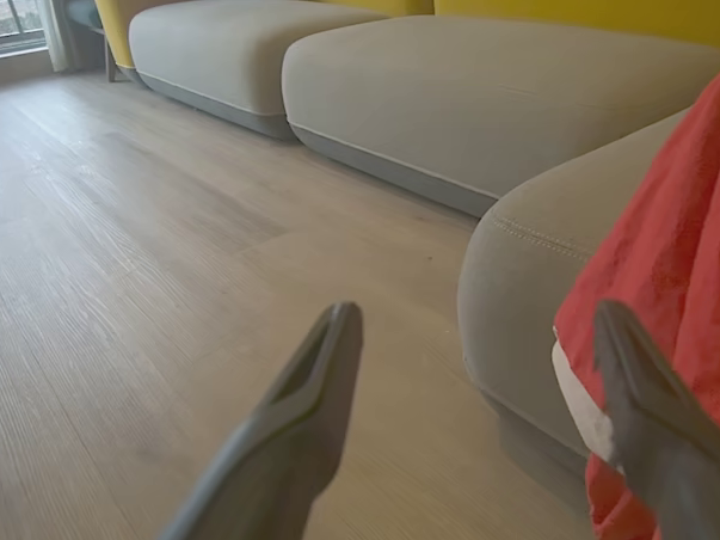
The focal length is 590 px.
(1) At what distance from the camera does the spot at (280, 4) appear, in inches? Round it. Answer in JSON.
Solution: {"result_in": 86}
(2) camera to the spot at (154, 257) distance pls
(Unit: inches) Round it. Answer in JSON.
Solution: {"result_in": 55}
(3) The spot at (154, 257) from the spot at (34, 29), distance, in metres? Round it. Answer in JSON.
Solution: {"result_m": 2.68}
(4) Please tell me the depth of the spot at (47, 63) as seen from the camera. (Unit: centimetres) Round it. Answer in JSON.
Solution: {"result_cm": 338}
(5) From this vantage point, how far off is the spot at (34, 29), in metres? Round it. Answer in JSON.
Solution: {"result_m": 3.43}
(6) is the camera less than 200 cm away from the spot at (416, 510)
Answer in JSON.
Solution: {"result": true}
